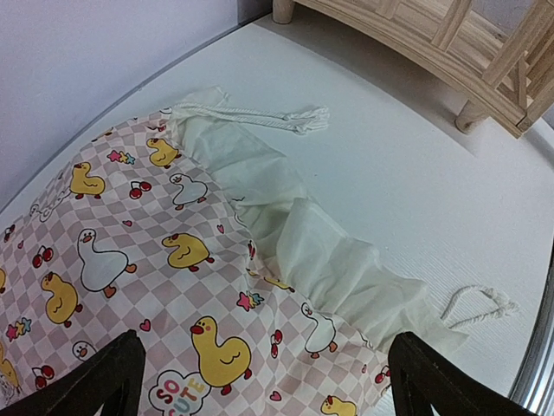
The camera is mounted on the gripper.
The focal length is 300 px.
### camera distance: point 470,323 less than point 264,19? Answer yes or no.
Yes.

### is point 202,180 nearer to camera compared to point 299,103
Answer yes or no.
Yes.

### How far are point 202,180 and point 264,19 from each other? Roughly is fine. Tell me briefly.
The actual distance between point 202,180 and point 264,19 is close to 41 centimetres.

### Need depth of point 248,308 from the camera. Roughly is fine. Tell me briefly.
Relative to the camera, point 248,308 sits at a depth of 20 centimetres.

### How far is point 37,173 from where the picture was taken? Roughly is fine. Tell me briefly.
Point 37,173 sits 35 centimetres from the camera.

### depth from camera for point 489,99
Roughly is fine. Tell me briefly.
The distance from the camera to point 489,99 is 32 centimetres.

